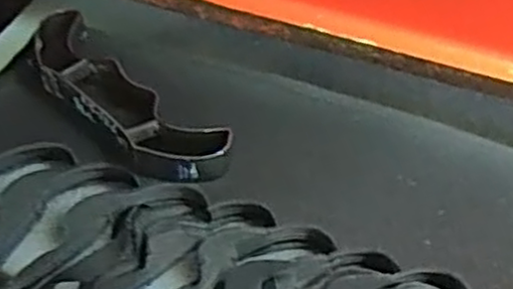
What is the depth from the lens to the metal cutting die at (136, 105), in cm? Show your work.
Edge pixels: (34, 34), (219, 178)
Actual size across the view ≈ 20.7 cm
Apparent size = √((219 − 34)² + (178 − 34)²) = 234 px
Focal length ≈ 760 px
Depth = focal length × actual size / apparent size = 760 × 20.7 / 234 = 67.2 cm
